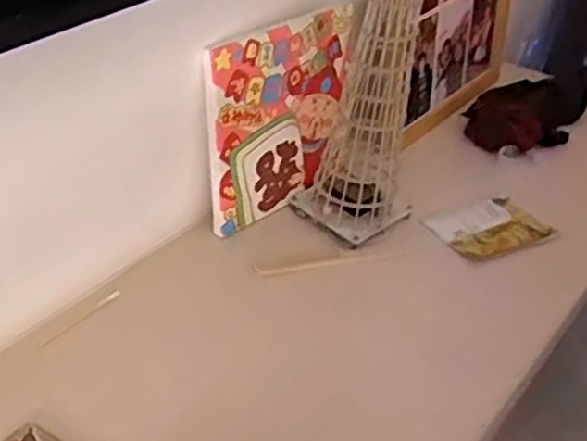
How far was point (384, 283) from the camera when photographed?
740mm

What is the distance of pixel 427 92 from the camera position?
0.951 metres

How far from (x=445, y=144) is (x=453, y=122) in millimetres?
33

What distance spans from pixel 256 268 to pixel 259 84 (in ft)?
0.605

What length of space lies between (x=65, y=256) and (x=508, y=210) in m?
0.493

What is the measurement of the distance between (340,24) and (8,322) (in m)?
0.469

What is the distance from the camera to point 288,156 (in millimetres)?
773

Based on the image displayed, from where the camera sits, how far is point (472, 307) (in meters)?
0.759

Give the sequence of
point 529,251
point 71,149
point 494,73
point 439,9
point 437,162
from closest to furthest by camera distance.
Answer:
point 71,149 < point 529,251 < point 439,9 < point 437,162 < point 494,73

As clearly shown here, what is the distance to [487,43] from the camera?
1.063 m

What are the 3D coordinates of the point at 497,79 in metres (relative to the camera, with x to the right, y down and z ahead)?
(0.304, -0.212, 1.123)

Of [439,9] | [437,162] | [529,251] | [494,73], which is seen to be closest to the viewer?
[529,251]

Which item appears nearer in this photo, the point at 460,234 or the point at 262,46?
the point at 262,46

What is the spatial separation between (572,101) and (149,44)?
632 mm

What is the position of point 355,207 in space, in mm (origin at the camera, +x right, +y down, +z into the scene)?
(63, -13, 747)

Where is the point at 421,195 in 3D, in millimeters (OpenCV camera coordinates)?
(179, -34, 1030)

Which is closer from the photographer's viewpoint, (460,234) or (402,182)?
(460,234)

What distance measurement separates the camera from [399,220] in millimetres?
780

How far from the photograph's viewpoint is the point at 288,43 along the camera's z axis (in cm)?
72.4

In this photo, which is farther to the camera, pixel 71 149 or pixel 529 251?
pixel 529 251

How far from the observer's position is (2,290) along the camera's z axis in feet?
2.222

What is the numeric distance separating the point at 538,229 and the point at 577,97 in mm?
315

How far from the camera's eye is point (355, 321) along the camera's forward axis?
0.720 meters
